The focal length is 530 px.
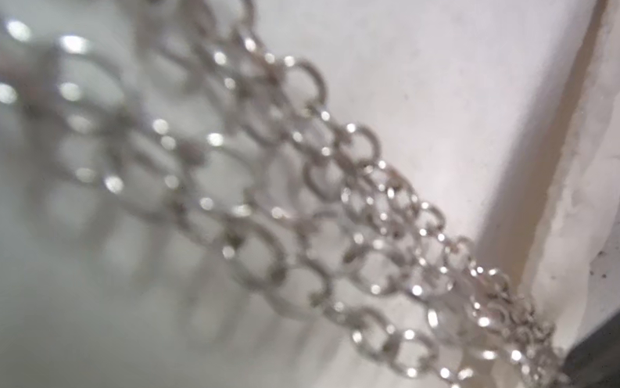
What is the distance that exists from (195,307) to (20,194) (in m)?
0.023

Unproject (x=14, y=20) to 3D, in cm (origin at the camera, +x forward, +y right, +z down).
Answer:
(5.3, -2.4, -1.3)

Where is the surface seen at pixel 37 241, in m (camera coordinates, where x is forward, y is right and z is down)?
(0.056, -0.024, 0.005)

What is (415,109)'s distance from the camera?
80 mm

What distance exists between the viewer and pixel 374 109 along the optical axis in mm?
75

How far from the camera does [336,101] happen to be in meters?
0.071

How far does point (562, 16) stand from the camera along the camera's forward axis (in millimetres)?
101

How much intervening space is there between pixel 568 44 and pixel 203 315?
0.088 m

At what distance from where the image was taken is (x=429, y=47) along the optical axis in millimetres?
79

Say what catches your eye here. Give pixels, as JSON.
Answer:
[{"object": "chunky silvery jewelry chain", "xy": [241, 184]}]

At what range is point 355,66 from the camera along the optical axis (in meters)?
0.072

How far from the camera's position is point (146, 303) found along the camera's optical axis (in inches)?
2.53

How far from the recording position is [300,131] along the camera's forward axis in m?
0.069
